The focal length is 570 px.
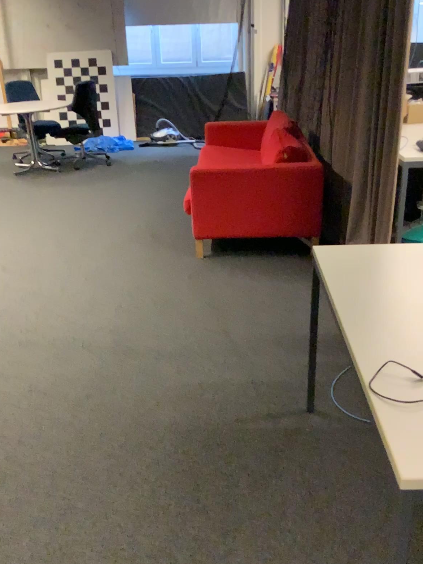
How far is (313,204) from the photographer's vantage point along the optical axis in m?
3.87

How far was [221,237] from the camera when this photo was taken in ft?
13.1

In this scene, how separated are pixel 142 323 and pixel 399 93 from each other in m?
1.81

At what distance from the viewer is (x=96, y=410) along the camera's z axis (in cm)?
244

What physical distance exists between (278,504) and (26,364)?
1.46 m

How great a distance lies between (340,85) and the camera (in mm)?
3718

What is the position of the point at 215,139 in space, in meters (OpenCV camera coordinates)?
(0.03, -1.18, 4.75)

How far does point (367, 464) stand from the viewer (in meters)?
2.07

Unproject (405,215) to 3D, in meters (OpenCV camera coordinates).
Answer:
(1.38, -0.48, 4.07)

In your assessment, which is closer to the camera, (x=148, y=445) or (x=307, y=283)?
(x=148, y=445)

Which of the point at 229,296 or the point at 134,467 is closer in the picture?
the point at 134,467

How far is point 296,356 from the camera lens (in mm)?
2787

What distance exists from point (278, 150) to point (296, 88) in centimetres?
46

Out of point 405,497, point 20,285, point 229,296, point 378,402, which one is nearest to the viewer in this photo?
point 405,497

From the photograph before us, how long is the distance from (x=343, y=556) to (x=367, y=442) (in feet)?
1.79

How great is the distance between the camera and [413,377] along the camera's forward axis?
4.28 feet

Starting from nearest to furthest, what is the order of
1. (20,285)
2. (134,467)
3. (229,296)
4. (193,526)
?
1. (193,526)
2. (134,467)
3. (229,296)
4. (20,285)

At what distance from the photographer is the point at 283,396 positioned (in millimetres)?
2477

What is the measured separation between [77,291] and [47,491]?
5.58 ft

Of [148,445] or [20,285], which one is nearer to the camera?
[148,445]

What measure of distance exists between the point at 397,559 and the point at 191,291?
8.18ft

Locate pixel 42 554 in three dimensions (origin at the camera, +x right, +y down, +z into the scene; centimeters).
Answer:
(-52, 83, 178)

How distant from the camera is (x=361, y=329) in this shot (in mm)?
1526
